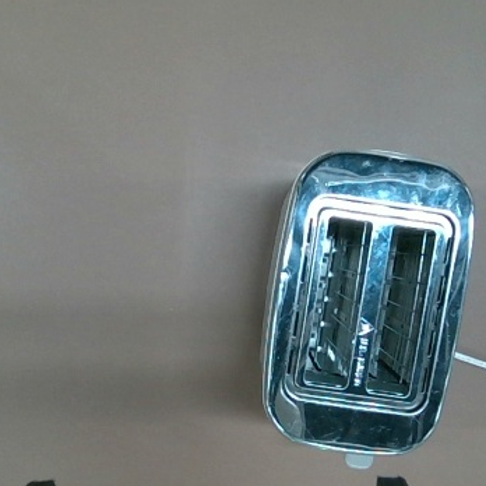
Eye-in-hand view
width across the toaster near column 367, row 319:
16 cm
